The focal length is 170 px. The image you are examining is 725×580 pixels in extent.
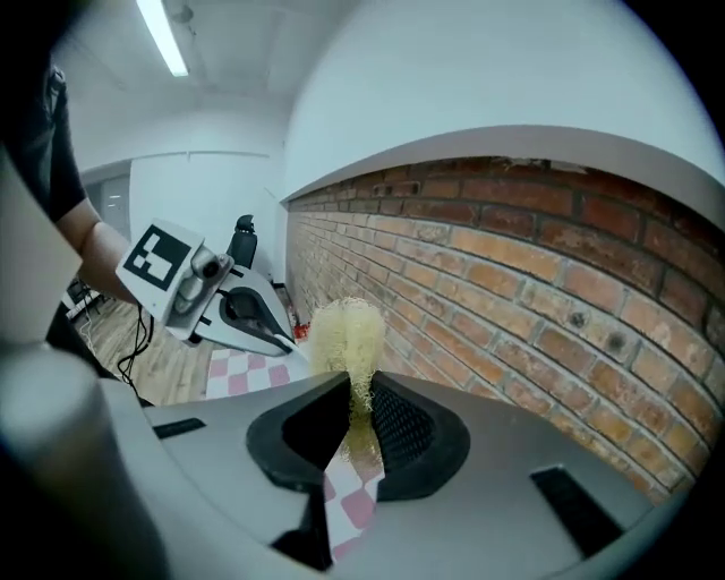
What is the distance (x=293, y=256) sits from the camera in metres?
2.043

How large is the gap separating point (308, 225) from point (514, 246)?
56.70 inches

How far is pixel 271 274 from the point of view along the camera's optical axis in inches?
108.30

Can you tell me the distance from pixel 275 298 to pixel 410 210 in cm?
44.3

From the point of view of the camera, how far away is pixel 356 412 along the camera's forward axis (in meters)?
0.097

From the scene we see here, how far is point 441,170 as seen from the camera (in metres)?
0.362

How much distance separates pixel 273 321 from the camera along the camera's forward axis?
0.178m

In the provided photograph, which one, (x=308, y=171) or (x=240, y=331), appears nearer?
(x=240, y=331)

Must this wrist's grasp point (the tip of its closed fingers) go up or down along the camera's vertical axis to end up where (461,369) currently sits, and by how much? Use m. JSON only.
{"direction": "down", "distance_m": 0.144}

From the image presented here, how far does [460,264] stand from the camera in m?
0.356

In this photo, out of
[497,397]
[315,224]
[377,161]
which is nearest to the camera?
[497,397]

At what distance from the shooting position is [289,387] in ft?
0.254

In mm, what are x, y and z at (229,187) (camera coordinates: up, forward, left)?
(1482, 1925, 1926)

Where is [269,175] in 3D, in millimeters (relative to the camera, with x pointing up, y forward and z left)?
(1732, 2146, 1397)

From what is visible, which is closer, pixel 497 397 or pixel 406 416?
pixel 406 416

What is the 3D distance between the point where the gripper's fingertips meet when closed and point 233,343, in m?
0.128

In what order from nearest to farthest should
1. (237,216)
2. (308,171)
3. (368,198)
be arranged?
(368,198) → (308,171) → (237,216)

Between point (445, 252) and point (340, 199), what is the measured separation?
2.237ft

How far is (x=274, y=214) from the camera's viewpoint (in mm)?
2426

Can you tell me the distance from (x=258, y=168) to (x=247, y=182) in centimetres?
28.1

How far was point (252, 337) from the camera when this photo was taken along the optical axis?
156 mm

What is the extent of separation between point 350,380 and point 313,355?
37mm

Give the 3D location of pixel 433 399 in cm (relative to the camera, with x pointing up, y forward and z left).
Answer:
(-4.9, 6.5, -3.2)

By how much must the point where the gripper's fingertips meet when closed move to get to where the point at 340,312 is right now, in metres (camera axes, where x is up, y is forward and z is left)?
(0.036, 0.012, 0.007)

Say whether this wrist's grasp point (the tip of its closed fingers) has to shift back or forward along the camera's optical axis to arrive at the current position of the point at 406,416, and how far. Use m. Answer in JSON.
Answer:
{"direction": "back", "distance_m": 0.040}

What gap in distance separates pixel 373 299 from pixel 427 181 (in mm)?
439

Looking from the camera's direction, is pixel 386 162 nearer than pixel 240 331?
No
